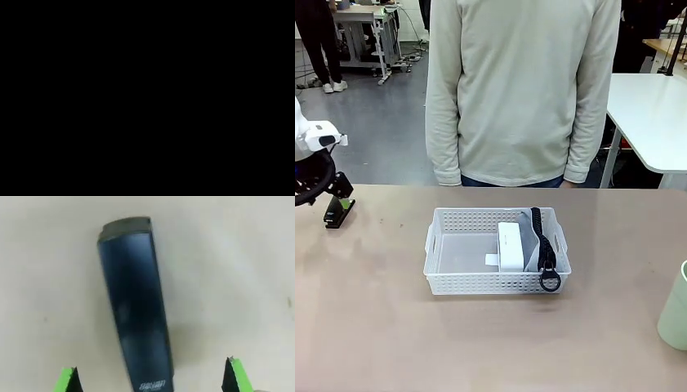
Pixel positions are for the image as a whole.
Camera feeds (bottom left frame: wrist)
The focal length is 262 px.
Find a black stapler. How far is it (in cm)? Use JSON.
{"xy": [136, 308], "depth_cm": 13.6}
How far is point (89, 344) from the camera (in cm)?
19.7
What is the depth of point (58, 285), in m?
0.19
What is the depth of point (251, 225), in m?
0.17
